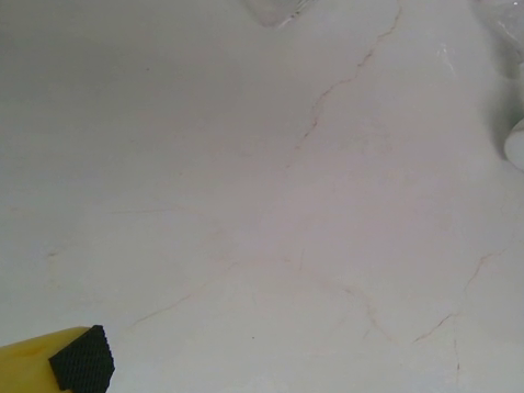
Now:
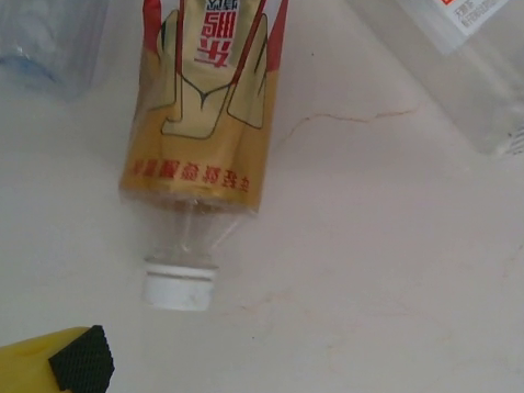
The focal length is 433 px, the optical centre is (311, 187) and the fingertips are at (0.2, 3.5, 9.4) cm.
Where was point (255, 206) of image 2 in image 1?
out of view
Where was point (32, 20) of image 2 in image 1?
out of view
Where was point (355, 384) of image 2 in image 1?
[92, 300]
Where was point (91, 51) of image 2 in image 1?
out of view
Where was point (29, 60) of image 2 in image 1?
out of view
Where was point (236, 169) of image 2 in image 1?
out of view
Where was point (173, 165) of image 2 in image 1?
out of view
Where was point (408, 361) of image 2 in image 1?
[167, 267]
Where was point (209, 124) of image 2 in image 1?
out of view
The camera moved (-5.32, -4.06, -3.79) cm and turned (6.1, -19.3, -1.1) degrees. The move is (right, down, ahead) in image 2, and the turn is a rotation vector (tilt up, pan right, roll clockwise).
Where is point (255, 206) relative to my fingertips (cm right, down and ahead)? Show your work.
In image 1: out of view, so can't triangulate
Depth ≈ 19.1 cm
Right of the camera = (x − centre x) × depth / focal length = (255 − 311) × 19.1 / 433 = -2.5 cm
Down from the camera = (y − centre y) × depth / focal length = (206 − 187) × 19.1 / 433 = 0.8 cm
From the fingertips = (right, down, depth) − fingertips = (-2.5, 0.8, 19.1) − (0.2, 3.5, 9.4) = (-2.7, -2.7, 9.7) cm
Between the fingers? no
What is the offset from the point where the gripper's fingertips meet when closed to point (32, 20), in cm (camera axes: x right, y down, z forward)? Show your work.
In image 1: out of view, so can't triangulate
Depth ≈ 18.5 cm
Right of the camera ≈ -12.1 cm
Down from the camera ≈ -7.2 cm
From the fingertips = (right, down, depth) − fingertips = (-12.1, -7.2, 18.5) − (0.2, 3.5, 9.4) = (-12.3, -10.7, 9.1) cm
Between the fingers? no
